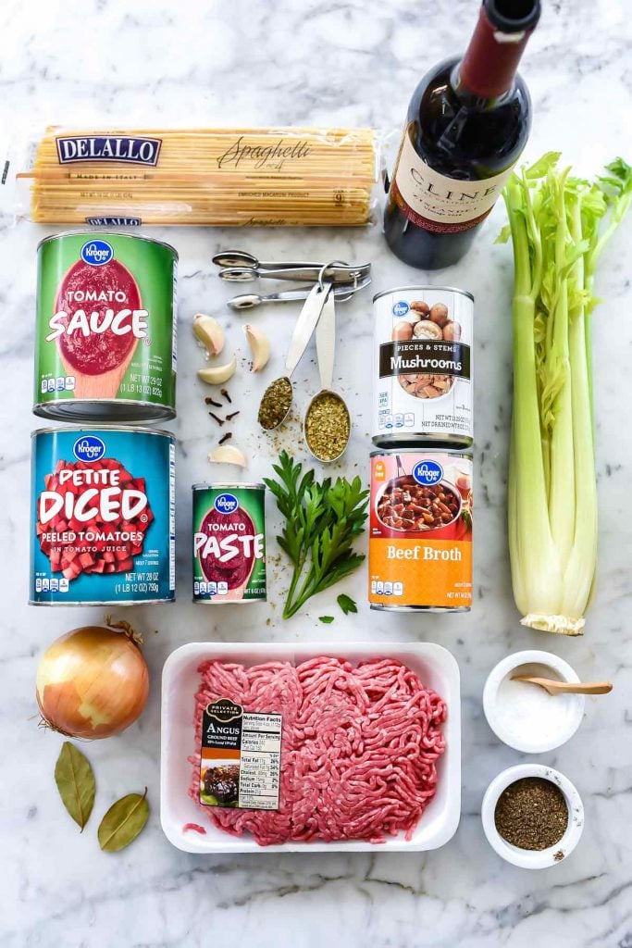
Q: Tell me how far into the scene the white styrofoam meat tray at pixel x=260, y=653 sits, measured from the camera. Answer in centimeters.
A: 80.0 centimeters.
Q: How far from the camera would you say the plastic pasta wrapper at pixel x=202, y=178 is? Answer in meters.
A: 0.815 meters.
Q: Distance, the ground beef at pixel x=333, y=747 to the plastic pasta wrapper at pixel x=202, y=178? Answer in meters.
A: 0.423 meters.
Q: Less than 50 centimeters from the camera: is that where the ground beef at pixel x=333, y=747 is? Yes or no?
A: No.
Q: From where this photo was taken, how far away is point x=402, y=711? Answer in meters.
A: 0.783 meters.
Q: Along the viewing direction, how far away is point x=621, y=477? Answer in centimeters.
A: 84.7 centimeters.
